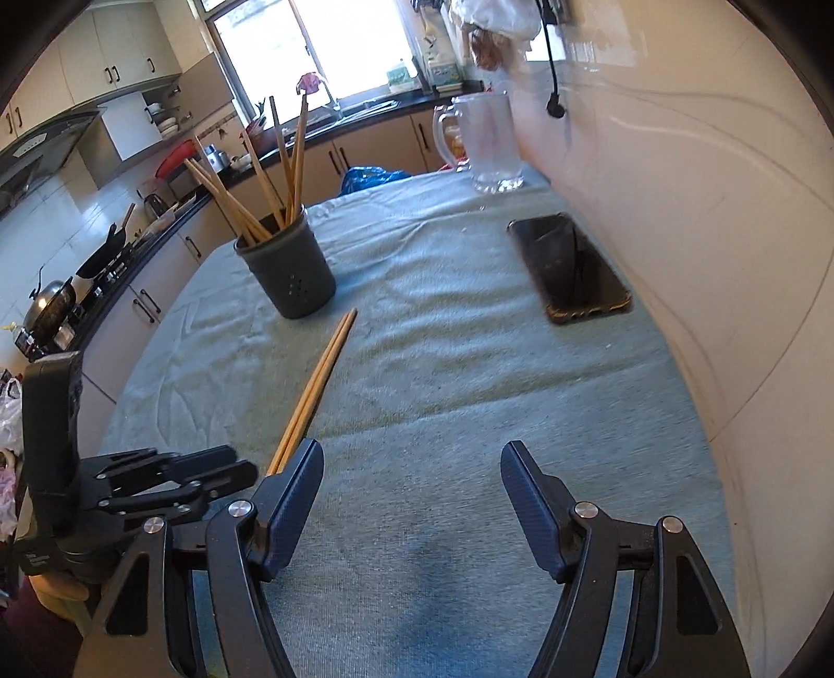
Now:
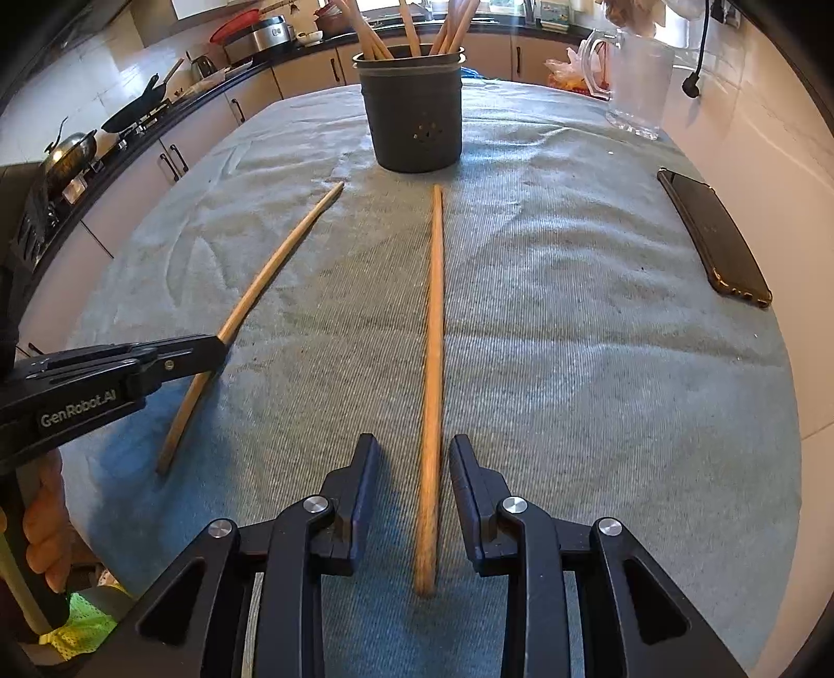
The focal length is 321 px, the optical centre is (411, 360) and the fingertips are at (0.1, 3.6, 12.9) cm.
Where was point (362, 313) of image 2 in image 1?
[270, 435]
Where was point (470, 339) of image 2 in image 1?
[329, 439]
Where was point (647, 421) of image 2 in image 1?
[454, 468]
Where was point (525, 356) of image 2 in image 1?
[362, 443]
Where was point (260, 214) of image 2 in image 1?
[209, 370]
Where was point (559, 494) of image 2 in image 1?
[385, 528]
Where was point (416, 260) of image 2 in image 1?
[298, 393]
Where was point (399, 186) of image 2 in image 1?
[292, 332]
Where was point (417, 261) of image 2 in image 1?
[299, 393]
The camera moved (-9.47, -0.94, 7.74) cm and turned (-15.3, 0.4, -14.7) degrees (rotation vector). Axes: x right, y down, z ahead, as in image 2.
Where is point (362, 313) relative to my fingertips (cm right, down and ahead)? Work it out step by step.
In image 1: (270, 435)
Lens distortion: too large to triangulate
Estimated depth ≈ 16.5 cm
Right of the camera = (x - centre x) * depth / focal length = (362 - 411) * 16.5 / 321 = -2.5 cm
Down from the camera = (y - centre y) * depth / focal length = (313 - 360) * 16.5 / 321 = -2.4 cm
From the fingertips = (right, down, depth) - fingertips = (-2.5, -2.4, 16.5) - (0.1, 3.6, 12.9) = (-2.6, -6.0, 3.6) cm
Between the fingers? no
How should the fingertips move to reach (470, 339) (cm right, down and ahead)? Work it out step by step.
In image 1: (329, 439)
Lens distortion: small
With the camera's turn undone = (329, 439) rotated by (15.3, -0.4, 14.7) degrees = (322, 330)
Disparity in x = 322 - 470 = -148 px
Pixels from centre = 322 - 411 = -89 px
Depth = (focal length * move right - pixels from centre * move ahead) / disparity = (321 * (-9.47) - (-89) * 7.74) / (-148) = (-3039.87 - (-688.86)) / (-148) = -2351.01 / (-148) = 15.9 cm
Right of the camera = (x - centre x) * depth / focal length = (470 - 411) * 15.9 / 321 = 2.9 cm
Down from the camera = (y - centre y) * depth / focal length = (339 - 360) * 15.9 / 321 = -1.0 cm
From the fingertips = (right, down, depth) - fingertips = (2.9, -1.0, 15.9) - (0.1, 3.6, 12.9) = (2.8, -4.6, 3.0) cm
Between the fingers? no
